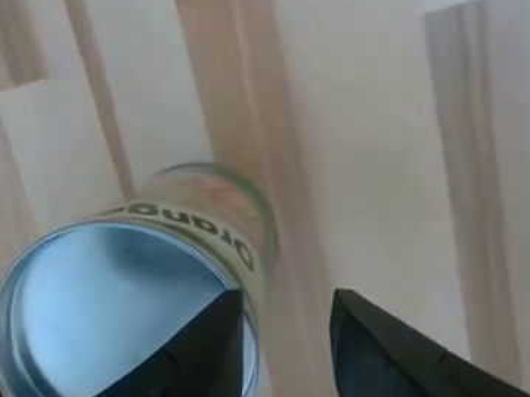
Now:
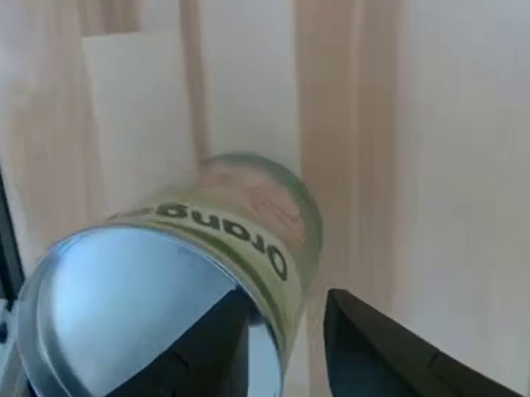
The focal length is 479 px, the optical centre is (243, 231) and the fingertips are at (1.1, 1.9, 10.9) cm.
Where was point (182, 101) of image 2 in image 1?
[98, 134]
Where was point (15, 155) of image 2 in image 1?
out of view
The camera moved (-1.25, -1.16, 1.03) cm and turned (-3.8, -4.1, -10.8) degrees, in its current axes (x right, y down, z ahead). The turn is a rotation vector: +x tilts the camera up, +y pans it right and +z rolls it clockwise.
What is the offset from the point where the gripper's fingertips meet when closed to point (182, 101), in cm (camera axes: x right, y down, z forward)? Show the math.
In image 1: (98, 134)
Lens distortion: small
With the camera's turn undone = (98, 134) rotated by (3.8, 4.1, 10.8) degrees = (156, 80)
Disparity in x = 156 - 182 = -26 px
Pixels from centre = 156 - 243 = -87 px
Depth = (focal length * move right - pixels from centre * move ahead) / disparity = (479 * (-1.25) - (-87) * 1.03) / (-26) = (-598.75 - (-89.61)) / (-26) = -509.14 / (-26) = 19.6 cm
Right of the camera = (x - centre x) * depth / focal length = (182 - 243) * 19.6 / 479 = -2.5 cm
Down from the camera = (y - centre y) * depth / focal length = (101 - 231) * 19.6 / 479 = -5.3 cm
Offset = (right, down, depth) - fingertips = (-2.5, -5.3, 19.6) - (1.1, 1.9, 10.9) = (-3.6, -7.2, 8.7) cm
Is that point where the fingertips would close? no
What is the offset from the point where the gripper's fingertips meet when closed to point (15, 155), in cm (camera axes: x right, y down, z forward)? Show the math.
In image 1: out of view, so can't triangulate
Depth: about 22.0 cm
Right of the camera = (x - centre x) * depth / focal length = (15 - 243) * 22.0 / 479 = -10.5 cm
Down from the camera = (y - centre y) * depth / focal length = (155 - 231) * 22.0 / 479 = -3.5 cm
Offset = (right, down, depth) - fingertips = (-10.5, -3.5, 22.0) - (1.1, 1.9, 10.9) = (-11.6, -5.4, 11.1) cm
Is that point where the fingertips would close? no
